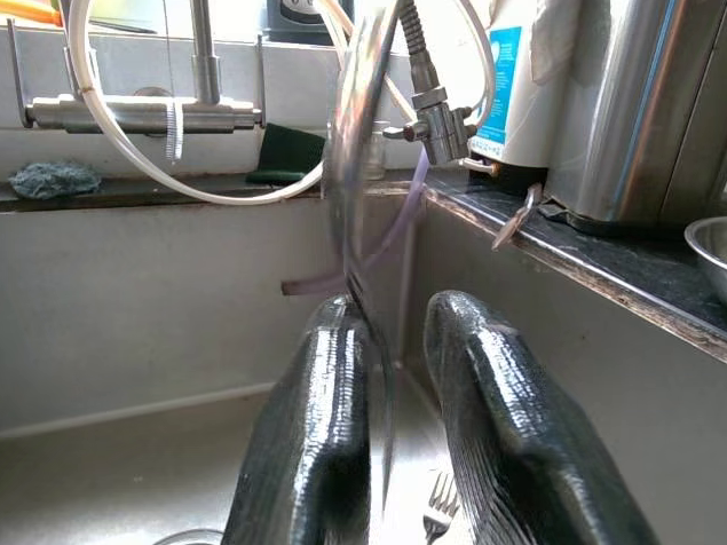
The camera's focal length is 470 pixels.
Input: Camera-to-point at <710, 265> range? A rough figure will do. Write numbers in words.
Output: twenty-three centimetres
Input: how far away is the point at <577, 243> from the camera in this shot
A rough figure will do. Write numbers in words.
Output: thirty-three centimetres
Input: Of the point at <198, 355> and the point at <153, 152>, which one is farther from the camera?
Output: the point at <198, 355>
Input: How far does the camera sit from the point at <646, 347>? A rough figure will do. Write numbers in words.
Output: twenty-five centimetres
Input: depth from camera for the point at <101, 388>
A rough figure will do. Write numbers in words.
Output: forty-six centimetres
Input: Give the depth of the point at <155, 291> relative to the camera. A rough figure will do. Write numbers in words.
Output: forty-four centimetres
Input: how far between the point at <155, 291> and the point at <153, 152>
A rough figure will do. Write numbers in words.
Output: thirteen centimetres
